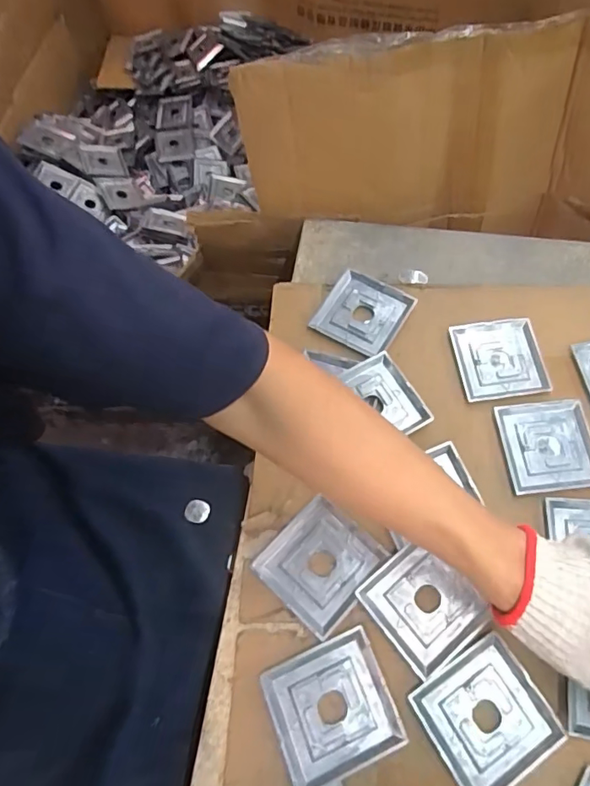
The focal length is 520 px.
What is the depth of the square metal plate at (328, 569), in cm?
45.9
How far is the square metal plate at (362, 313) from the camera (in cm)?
58.1
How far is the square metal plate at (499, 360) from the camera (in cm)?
55.5
